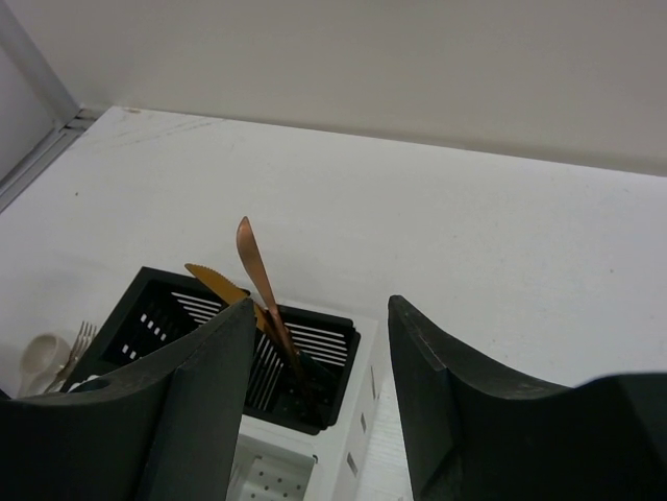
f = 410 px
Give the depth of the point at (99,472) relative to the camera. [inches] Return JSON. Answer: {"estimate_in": 2.2}
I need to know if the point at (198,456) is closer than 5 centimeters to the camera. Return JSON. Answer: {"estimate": false}
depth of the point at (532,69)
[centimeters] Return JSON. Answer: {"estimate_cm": 48.3}
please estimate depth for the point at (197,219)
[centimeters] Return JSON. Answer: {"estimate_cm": 56.3}
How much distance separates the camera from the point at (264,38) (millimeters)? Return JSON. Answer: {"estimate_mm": 557}
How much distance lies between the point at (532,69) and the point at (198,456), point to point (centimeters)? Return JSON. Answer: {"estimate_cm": 54.2}
